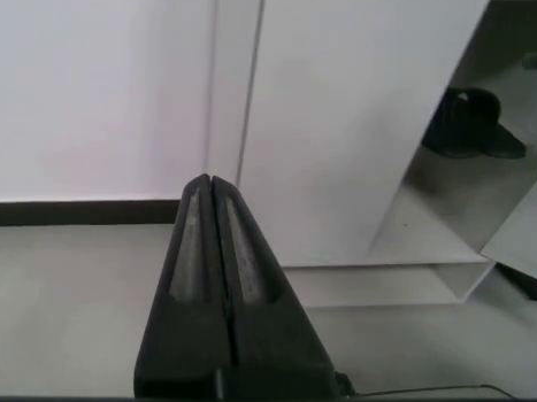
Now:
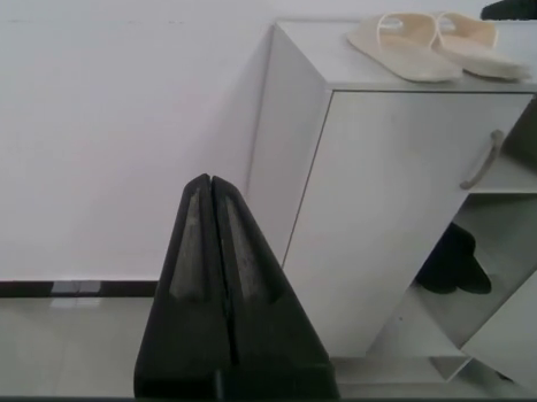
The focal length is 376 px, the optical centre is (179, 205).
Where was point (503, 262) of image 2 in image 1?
[532, 131]
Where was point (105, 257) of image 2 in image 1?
[53, 168]
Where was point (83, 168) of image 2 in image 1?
[14, 31]
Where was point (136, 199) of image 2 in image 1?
[84, 79]
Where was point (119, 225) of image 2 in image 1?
[66, 120]
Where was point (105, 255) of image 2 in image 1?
[52, 165]
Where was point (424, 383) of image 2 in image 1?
[436, 303]
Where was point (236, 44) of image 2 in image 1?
out of view
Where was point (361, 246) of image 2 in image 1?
[365, 67]
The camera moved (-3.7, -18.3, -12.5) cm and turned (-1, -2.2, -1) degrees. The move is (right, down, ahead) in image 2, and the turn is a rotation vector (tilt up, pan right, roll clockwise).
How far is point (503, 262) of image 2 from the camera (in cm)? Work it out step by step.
Match in image 1: (532, 131)
Lens distortion: too large to triangulate
Depth by eye: about 57.2 cm
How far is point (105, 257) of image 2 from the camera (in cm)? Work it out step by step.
Match in image 1: (53, 168)
Lens distortion: small
Corrected for the turn = (53, 168) rotated by (1, 2.2, 1) degrees = (69, 160)
Shift in y = 160 - 257 = -97 px
Pixels from centre = 160 - 205 = -45 px
Depth = (focal length * move down - pixels from centre * move ahead) / shift = (376 * (-18.3) - (-45) * (-12.5)) / (-97) = (-6880.8 - 562.5) / (-97) = -7443.3 / (-97) = 76.7 cm
